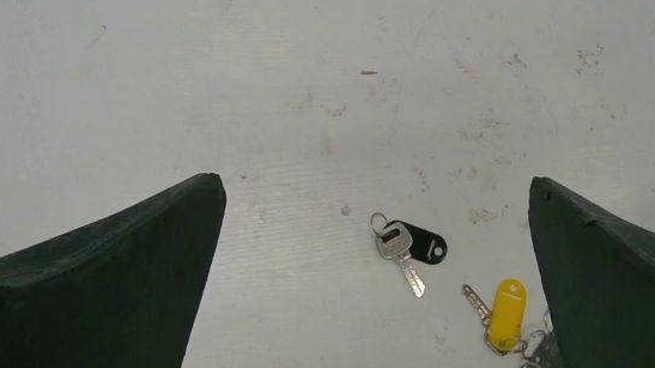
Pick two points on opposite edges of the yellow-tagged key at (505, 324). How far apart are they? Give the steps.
Physical size ≈ 5.0 cm
Endpoints: (500, 351), (514, 279)
Size in the image = √((514 - 500)² + (351 - 279)²) = 73 px
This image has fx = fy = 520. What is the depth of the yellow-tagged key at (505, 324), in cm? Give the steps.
Depth = focal length · physical size / size in the image = 520 · 5.0 / 73 = 35.6 cm
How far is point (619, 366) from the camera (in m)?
0.09
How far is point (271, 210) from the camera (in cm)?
36.6
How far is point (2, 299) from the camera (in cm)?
6.7
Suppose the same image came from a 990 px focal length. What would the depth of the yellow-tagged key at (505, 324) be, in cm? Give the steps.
Depth = focal length · physical size / size in the image = 990 · 5.0 / 73 = 67.8 cm
